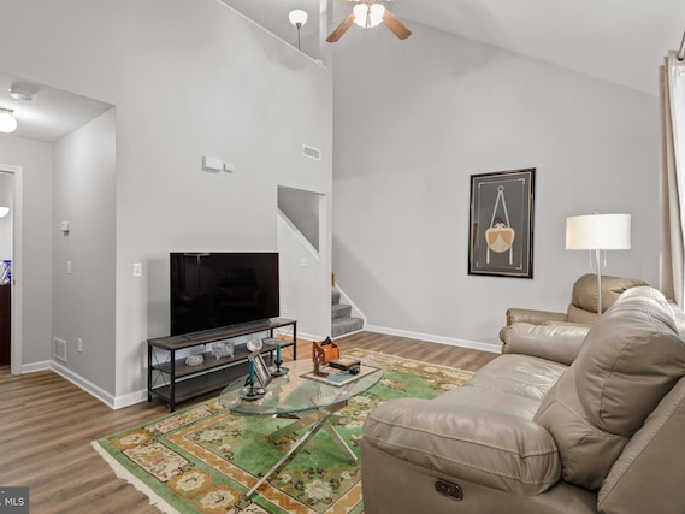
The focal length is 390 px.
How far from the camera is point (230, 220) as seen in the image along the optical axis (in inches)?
155

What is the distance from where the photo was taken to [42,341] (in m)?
3.93

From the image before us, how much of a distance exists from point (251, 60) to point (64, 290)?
300cm

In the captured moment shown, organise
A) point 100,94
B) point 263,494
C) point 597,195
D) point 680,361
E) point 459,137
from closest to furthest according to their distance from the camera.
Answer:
point 680,361
point 263,494
point 100,94
point 597,195
point 459,137

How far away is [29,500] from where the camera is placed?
6.36 ft

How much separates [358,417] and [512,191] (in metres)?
3.31

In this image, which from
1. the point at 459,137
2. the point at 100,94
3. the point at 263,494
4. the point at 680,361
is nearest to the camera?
the point at 680,361

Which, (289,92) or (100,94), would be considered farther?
(289,92)

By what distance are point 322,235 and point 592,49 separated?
11.2 feet

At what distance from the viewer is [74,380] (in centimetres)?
358

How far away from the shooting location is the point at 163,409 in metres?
3.07

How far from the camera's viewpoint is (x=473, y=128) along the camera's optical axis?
16.6ft

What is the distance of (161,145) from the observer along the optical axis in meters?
3.35

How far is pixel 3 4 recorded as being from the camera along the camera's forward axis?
249cm

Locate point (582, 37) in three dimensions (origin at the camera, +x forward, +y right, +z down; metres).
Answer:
(3.47, 2.08, -1.91)

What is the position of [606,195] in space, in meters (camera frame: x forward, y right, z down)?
(4.21, 2.77, -0.65)

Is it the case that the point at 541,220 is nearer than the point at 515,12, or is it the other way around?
the point at 515,12

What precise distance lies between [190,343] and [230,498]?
4.70 ft

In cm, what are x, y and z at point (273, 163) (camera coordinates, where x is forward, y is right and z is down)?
(442, -78, -106)

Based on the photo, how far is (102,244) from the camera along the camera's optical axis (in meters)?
3.19

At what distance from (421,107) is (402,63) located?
77 cm

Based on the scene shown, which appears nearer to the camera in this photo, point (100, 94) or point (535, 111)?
point (100, 94)

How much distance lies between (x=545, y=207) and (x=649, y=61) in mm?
1623
